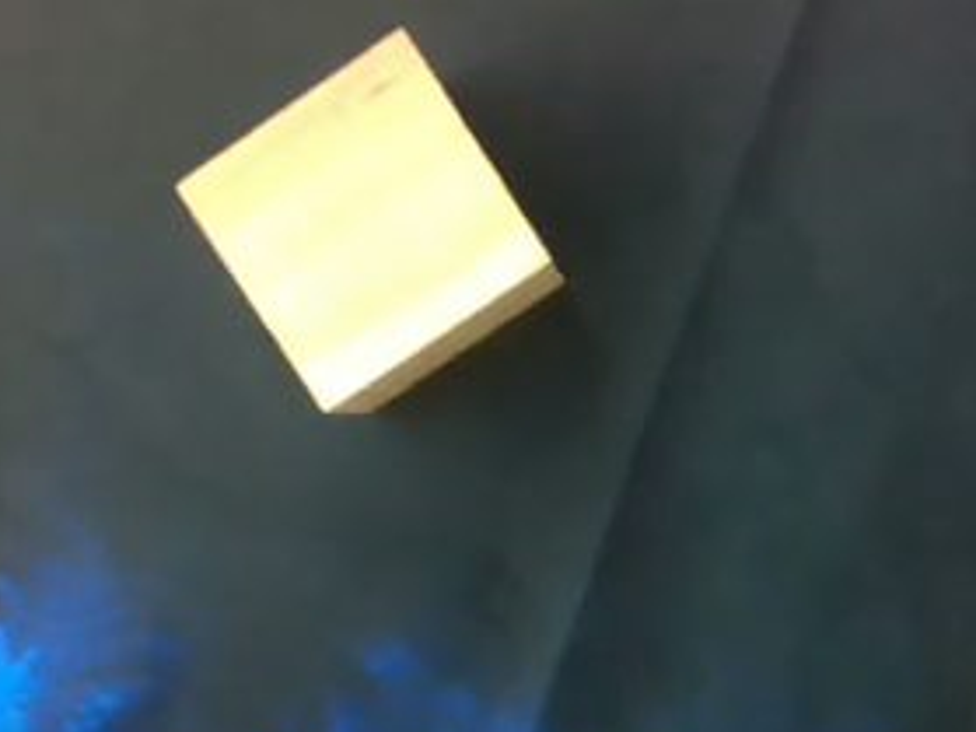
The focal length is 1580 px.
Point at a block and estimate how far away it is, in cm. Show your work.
Pixel: (372, 236)
Edges: (256, 306), (483, 155)
Size in pixels = √((483 - 256)² + (306 - 155)²) = 273 px
Actual size ≈ 5.9 cm
Depth = focal length × actual size / size in pixels = 1580 × 5.9 / 273 = 34.1 cm
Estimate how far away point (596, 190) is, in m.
0.397
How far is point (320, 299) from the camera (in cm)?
34.6
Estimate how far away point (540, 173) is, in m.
0.397
